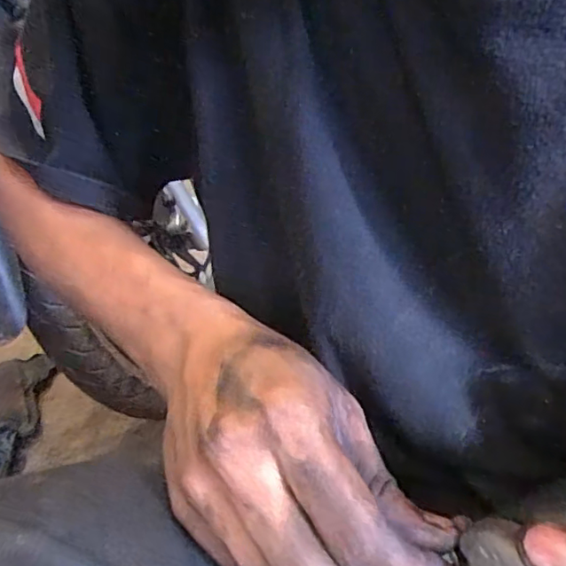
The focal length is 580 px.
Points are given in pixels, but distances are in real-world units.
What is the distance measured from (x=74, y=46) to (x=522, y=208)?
22.4cm

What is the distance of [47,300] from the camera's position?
583mm

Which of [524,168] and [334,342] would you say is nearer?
[524,168]

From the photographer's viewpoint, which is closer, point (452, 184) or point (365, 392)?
point (452, 184)

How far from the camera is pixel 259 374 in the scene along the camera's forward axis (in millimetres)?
215

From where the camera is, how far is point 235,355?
9.07 inches

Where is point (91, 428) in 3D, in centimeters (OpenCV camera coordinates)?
(-28.3, 21.5, 84.8)

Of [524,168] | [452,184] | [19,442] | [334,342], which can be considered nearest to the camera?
[524,168]

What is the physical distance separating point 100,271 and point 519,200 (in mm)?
207

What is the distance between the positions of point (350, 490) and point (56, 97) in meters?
0.241

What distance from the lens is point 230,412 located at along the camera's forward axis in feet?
0.665

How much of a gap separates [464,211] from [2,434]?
77.4 centimetres

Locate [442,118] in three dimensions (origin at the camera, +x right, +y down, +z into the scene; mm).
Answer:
(51, -54, 188)

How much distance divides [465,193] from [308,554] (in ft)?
0.418

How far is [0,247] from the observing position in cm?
52.2

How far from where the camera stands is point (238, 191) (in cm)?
24.6

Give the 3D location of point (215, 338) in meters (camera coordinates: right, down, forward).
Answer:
(-0.029, 0.024, 0.248)

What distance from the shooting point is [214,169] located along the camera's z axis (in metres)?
0.249

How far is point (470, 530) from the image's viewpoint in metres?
0.204

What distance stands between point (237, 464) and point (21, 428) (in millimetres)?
731

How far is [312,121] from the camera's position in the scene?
0.211 metres

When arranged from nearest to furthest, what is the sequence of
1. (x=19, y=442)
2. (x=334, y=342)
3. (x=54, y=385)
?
(x=334, y=342)
(x=19, y=442)
(x=54, y=385)

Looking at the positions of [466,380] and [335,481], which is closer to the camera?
[335,481]
